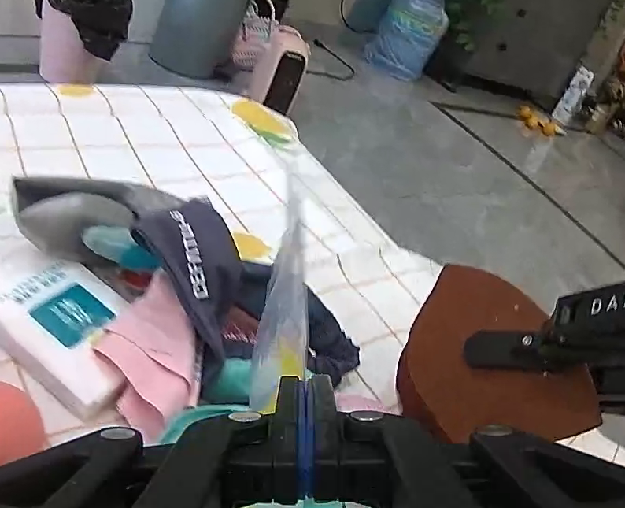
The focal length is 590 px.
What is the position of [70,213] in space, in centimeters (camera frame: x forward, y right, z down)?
(29.1, -12.7, -2.1)

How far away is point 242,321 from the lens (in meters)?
0.330

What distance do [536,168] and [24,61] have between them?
1925mm

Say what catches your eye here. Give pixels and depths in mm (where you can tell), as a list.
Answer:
- white tissue pack (48,331): 270 mm
- clear plastic bag (285,292)
- lemon-print tablecloth (120,135): 461 mm

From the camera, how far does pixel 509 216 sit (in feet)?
5.761

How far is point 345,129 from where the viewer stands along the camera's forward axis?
68.61 inches

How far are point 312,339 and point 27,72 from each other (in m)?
1.267

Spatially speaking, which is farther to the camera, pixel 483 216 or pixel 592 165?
pixel 592 165

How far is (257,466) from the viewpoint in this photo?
0.303ft

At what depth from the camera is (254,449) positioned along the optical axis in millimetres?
97

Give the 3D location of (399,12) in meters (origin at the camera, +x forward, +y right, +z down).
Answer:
(2.358, 0.373, -1.033)

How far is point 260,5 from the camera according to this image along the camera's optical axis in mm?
1801

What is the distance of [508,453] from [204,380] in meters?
0.211

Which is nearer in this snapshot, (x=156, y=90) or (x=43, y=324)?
(x=43, y=324)

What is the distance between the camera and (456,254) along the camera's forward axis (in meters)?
1.414

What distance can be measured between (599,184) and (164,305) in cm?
273.8

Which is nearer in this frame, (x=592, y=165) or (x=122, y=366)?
(x=122, y=366)

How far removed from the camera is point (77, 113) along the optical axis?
45.6 cm
